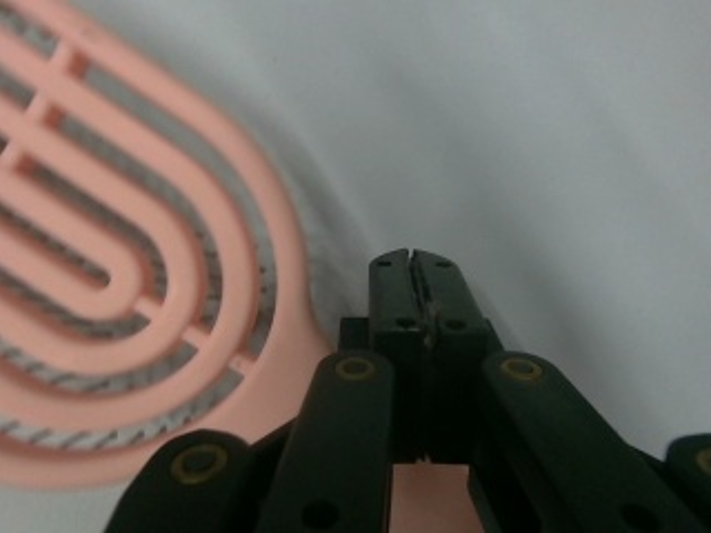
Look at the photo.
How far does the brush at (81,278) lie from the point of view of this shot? 8.5 cm
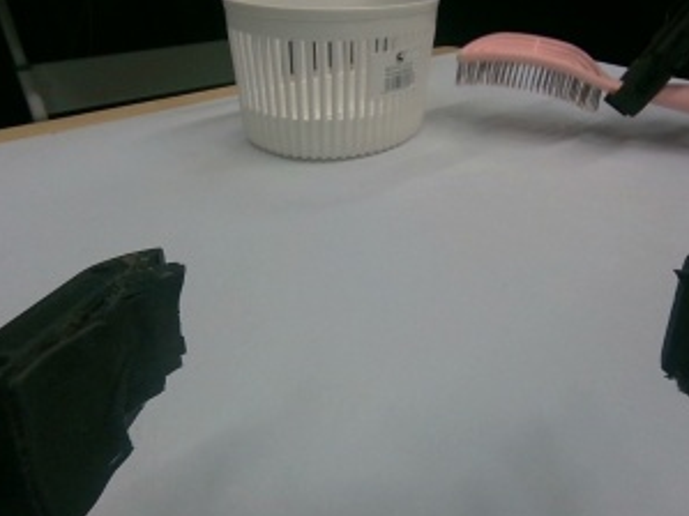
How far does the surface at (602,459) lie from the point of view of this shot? 16.4 cm
